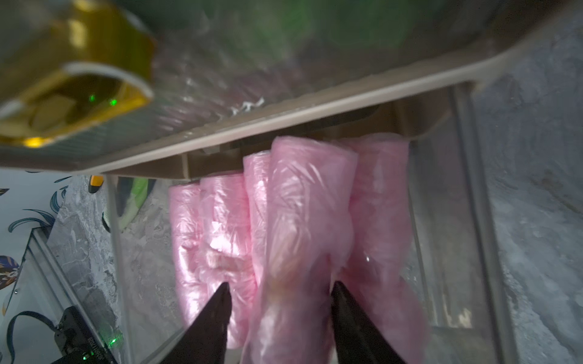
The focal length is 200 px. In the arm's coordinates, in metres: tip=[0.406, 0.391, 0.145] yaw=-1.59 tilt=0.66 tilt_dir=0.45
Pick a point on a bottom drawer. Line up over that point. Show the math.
Bottom drawer: pixel (452, 273)
Going straight down, the gripper lands at: (283, 294)
Offset right in the picture ≈ 0.111 m
Offset up in the picture ≈ -0.016 m, after correcting for the viewing angle (in raw pixels, the point is above the landing spot)
Picture right, in the arm's axes = (cos(yaw), sin(yaw)) = (cos(-1.59), sin(-1.59)) = (-0.019, -1.000)
Picture up, in the arm's axes = (-sin(yaw), cos(yaw)) = (1.000, -0.019)
Move = offset right × picture right + offset up × picture up = 0.111 × (-0.019, -1.000) + (-0.016) × (1.000, -0.019) = (-0.018, -0.111) m
New position = tip + move = (0.406, 0.391) + (-0.018, -0.111) = (0.388, 0.280) m
Distance to move = √((-0.018)² + (-0.111)²) = 0.112 m
Already lined up (within 0.02 m)? 0.112 ≥ 0.02, so no
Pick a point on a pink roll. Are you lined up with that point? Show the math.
Pink roll: pixel (312, 167)
Going straight down, the gripper lands at: (283, 294)
Offset right in the picture ≈ 0.016 m
Offset up in the picture ≈ 0.054 m
Picture right, in the arm's axes = (cos(yaw), sin(yaw)) = (cos(-1.59), sin(-1.59)) = (-0.019, -1.000)
Picture up, in the arm's axes = (-sin(yaw), cos(yaw)) = (1.000, -0.019)
Move = offset right × picture right + offset up × picture up = 0.016 × (-0.019, -1.000) + 0.054 × (1.000, -0.019) = (0.054, -0.017) m
New position = tip + move = (0.406, 0.391) + (0.054, -0.017) = (0.460, 0.374) m
Distance to move = √(0.054² + (-0.017)²) = 0.057 m
Lined up (within 0.02 m)? 0.057 ≥ 0.02, so no
